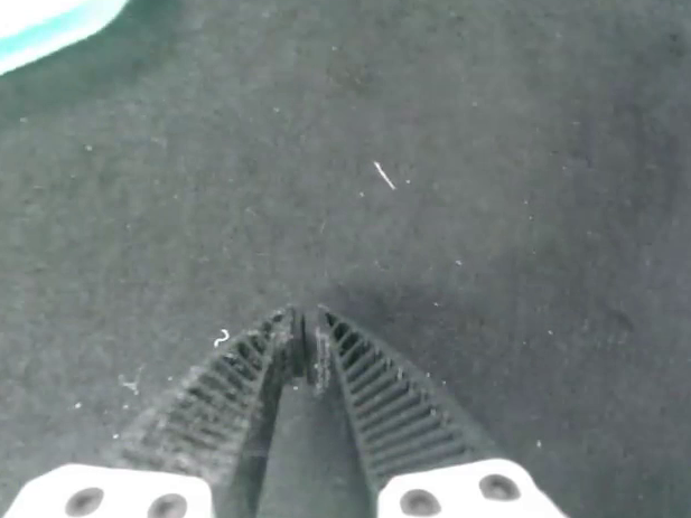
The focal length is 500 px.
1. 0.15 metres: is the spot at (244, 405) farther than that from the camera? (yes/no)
no
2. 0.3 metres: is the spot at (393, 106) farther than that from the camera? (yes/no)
no
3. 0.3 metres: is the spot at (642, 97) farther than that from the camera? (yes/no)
no
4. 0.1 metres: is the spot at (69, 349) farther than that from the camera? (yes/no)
yes
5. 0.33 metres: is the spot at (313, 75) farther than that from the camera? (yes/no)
no
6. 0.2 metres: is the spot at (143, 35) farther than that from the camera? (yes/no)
no
